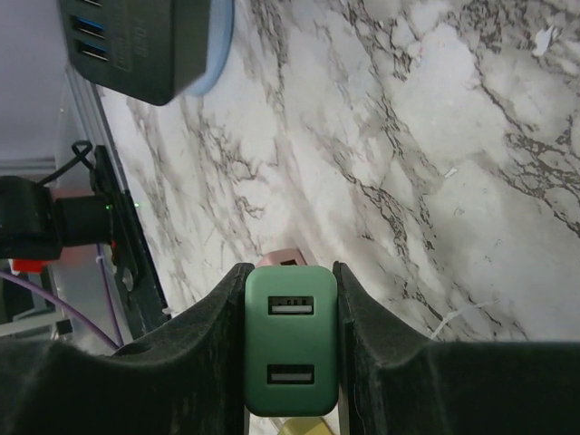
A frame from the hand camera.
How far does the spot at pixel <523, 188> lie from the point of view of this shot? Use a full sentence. The estimated depth of the spot at pixel <523, 188> from the camera is 14.4 centimeters.
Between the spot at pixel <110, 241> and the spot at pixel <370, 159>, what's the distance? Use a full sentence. The spot at pixel <110, 241> and the spot at pixel <370, 159> are 42.5 centimeters apart.
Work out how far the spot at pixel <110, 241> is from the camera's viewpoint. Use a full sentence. The estimated depth of the spot at pixel <110, 241> from the camera is 51.8 centimeters.
